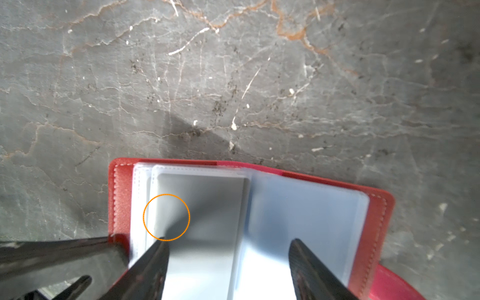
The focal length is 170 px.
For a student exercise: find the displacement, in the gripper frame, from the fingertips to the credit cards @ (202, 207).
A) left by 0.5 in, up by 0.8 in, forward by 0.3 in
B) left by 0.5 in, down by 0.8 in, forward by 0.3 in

A) left by 0.5 in, up by 0.8 in, forward by 0.3 in

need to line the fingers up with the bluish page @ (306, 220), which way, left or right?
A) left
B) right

B) right

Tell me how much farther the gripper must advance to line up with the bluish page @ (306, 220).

0.3 in

